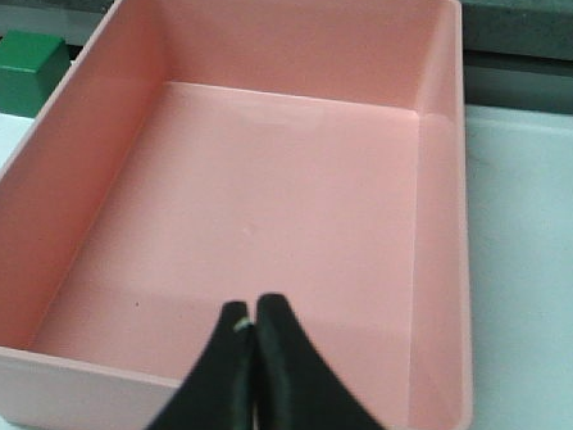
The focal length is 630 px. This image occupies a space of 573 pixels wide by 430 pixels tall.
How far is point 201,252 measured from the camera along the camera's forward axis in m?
0.416

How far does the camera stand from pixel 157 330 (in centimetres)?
37.7

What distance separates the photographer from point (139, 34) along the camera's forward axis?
466mm

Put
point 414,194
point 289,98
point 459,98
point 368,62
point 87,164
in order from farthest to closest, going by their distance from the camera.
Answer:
1. point 289,98
2. point 368,62
3. point 414,194
4. point 87,164
5. point 459,98

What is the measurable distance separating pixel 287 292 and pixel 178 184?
0.389ft

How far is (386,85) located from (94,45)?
0.756 ft

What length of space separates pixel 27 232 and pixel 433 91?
299 mm

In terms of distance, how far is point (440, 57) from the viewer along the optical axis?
0.463 metres

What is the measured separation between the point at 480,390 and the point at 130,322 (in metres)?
0.204

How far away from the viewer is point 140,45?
1.548ft

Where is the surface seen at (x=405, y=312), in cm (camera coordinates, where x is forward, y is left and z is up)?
(39.5, -7.2, -5.9)

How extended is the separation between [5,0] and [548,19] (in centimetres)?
42.8

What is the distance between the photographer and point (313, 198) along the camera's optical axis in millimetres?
452

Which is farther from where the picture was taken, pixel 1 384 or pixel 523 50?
pixel 523 50

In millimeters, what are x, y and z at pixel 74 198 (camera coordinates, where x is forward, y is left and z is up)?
(398, 135, 11)

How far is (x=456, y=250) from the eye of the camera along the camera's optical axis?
1.014 feet

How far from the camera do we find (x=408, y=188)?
1.518 feet

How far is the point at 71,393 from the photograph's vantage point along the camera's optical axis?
0.283m

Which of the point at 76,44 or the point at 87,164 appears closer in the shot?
the point at 87,164

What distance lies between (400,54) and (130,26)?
205 millimetres

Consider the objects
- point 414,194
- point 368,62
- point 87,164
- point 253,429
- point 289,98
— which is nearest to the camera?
point 253,429

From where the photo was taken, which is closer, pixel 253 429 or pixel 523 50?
pixel 253 429

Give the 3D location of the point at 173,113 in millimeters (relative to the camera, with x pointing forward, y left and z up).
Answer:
(505, 92, 82)
